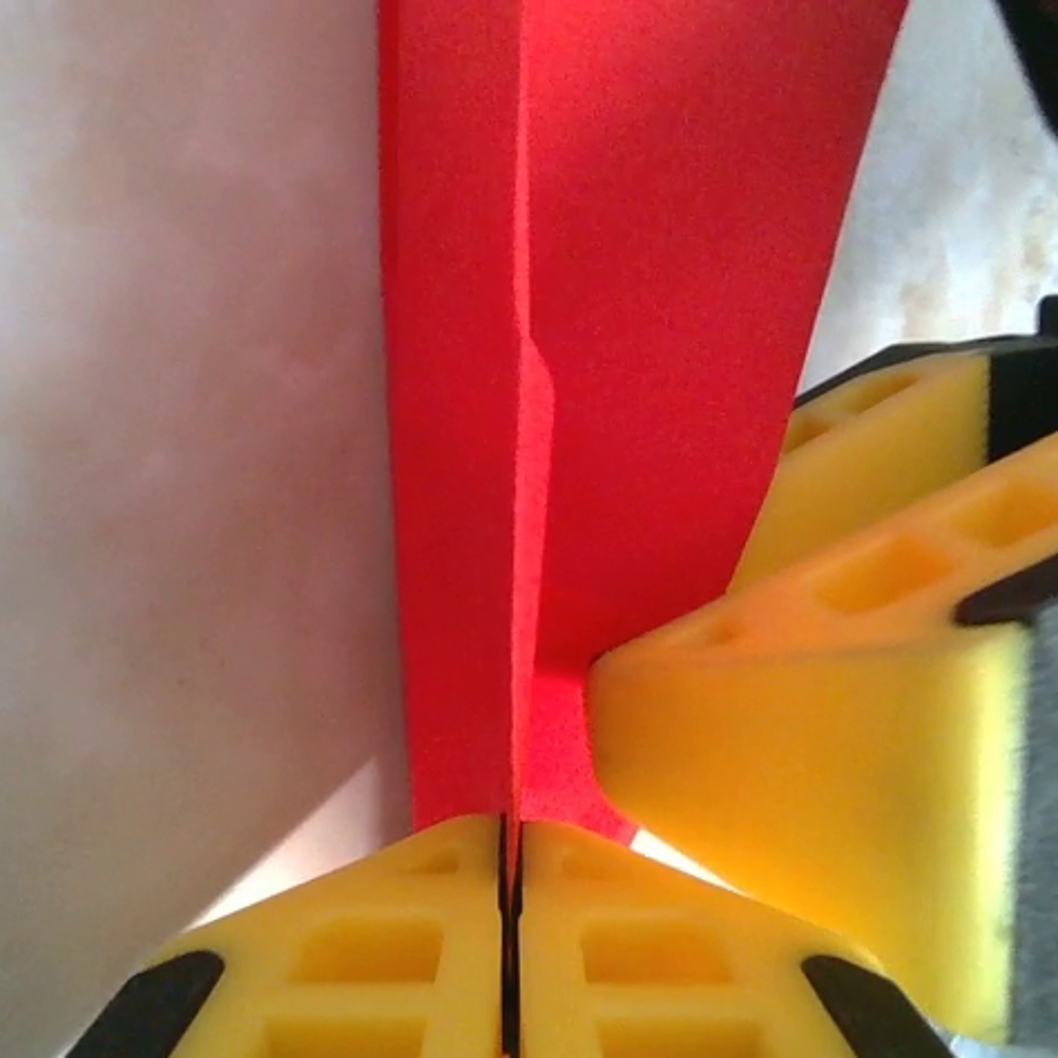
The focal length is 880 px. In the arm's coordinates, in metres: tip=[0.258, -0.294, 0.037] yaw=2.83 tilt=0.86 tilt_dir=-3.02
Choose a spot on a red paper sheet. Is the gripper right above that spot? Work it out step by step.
Red paper sheet: pixel (617, 177)
Where the gripper would land: (377, 799)
Offset right in the image ≈ 0.024 m
Offset up in the image ≈ 0.077 m
Image right, in the arm's axes = (cos(yaw), sin(yaw)) = (cos(2.83), sin(2.83)) = (-0.952, 0.307)
Image up, in the arm's axes = (-sin(yaw), cos(yaw)) = (-0.307, -0.952)
Move = offset right · image right + offset up · image up = 0.024 · (-0.952, 0.307) + 0.077 · (-0.307, -0.952) = (-0.046, -0.066) m
New position = tip + move = (0.258, -0.294) + (-0.046, -0.066) = (0.212, -0.360) m
Distance to move = √((-0.046)² + (-0.066)²) = 0.080 m
Lined up (within 0.02 m)? 0.080 ≥ 0.02, so no
